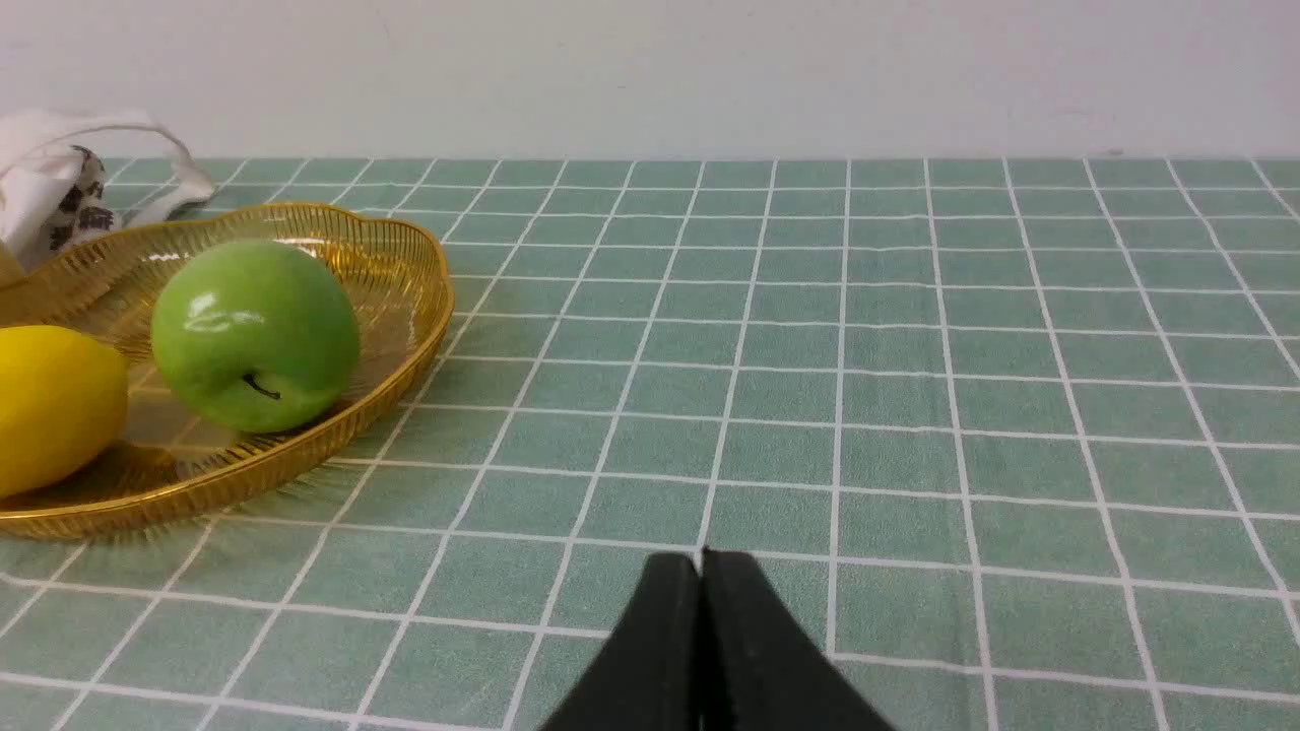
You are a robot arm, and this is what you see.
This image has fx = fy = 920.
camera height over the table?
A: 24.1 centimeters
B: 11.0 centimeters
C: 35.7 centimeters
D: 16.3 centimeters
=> A: 24.1 centimeters
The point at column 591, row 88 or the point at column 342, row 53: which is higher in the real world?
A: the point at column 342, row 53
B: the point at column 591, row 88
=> A: the point at column 342, row 53
